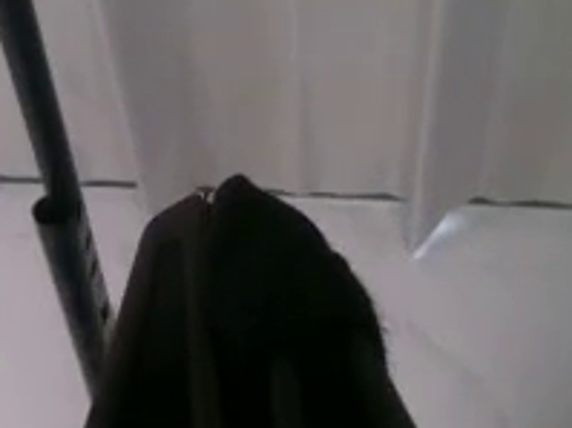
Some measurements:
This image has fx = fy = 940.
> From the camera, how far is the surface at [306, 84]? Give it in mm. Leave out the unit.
1345
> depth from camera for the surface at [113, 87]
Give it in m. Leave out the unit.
1.292
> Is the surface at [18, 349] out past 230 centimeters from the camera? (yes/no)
no
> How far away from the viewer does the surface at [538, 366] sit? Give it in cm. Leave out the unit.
130.4
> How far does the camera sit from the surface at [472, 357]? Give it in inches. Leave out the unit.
51.6
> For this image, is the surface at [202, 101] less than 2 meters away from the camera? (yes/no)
yes
